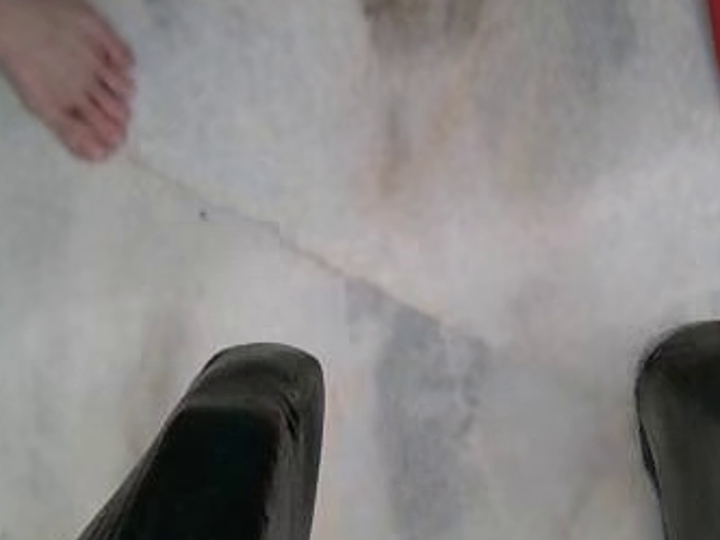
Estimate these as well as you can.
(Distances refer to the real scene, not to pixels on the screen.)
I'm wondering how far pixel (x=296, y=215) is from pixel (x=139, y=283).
approximately 13.3 centimetres

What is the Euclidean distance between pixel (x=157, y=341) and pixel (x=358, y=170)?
approximately 20.3 centimetres

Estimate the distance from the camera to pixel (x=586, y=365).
approximately 62.3 centimetres

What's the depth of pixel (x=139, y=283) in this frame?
approximately 69.1 centimetres

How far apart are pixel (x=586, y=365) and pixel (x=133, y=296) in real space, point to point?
approximately 34.7 centimetres

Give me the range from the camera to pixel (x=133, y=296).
approximately 69.2 centimetres

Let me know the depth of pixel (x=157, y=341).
approximately 68.6 centimetres

